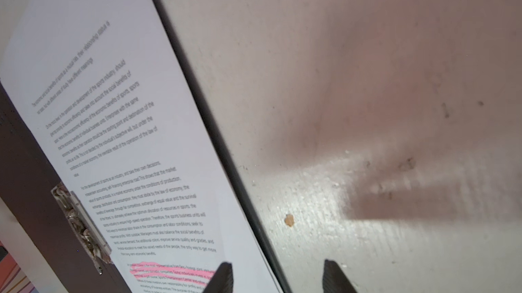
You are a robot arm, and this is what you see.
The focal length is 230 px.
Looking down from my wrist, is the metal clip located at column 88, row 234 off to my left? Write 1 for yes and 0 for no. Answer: 1
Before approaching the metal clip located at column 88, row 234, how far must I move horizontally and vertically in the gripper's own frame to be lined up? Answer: left: 21.1 cm, then down: 11.7 cm
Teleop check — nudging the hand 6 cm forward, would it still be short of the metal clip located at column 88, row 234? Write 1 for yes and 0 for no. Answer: 1
